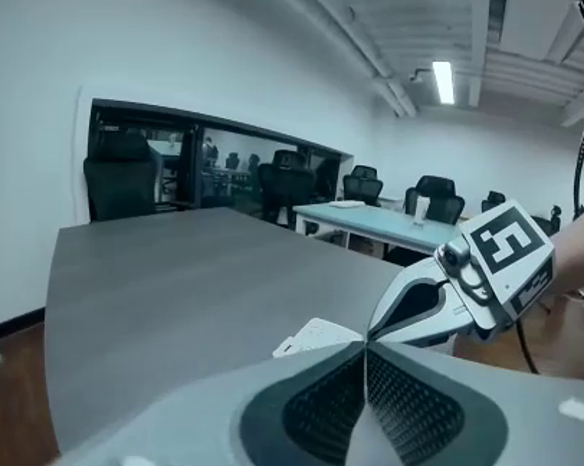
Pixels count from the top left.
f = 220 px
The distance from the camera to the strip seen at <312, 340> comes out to 0.27 m.
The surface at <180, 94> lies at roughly 1.40 m from the camera.
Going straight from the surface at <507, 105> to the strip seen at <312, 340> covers 4.25 m.
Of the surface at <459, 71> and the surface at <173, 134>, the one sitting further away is the surface at <459, 71>.
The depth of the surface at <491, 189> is 2.41 m.
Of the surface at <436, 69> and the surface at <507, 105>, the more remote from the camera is the surface at <507, 105>.
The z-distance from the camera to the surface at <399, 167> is 3.39 m.
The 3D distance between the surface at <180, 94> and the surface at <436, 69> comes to 2.26 m.
